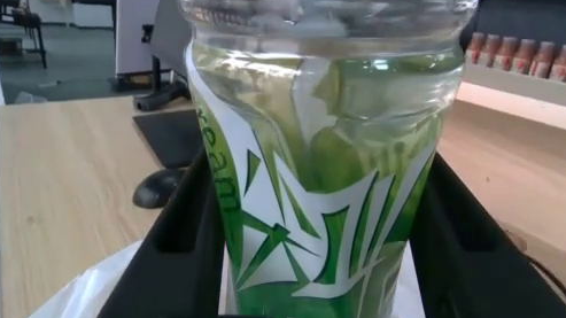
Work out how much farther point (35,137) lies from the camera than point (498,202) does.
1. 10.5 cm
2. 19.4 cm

2

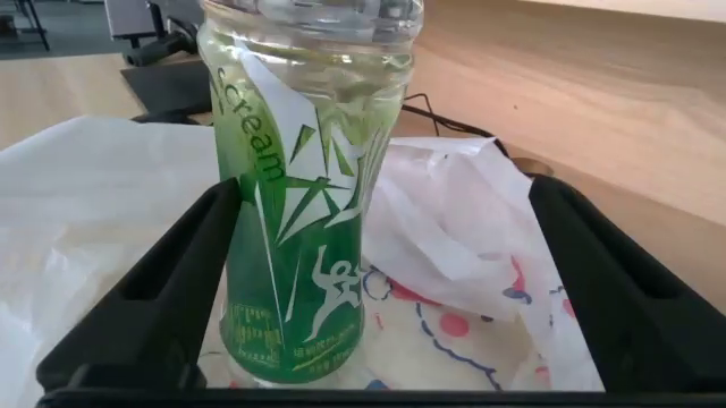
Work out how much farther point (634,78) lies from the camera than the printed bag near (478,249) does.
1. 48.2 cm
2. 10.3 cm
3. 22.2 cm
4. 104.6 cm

2

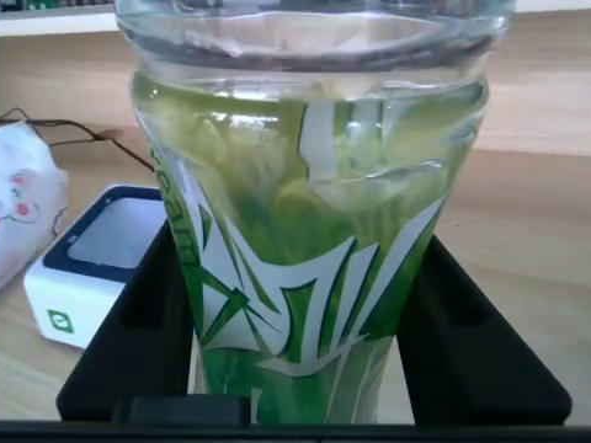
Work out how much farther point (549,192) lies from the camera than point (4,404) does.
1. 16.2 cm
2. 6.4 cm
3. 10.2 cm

1

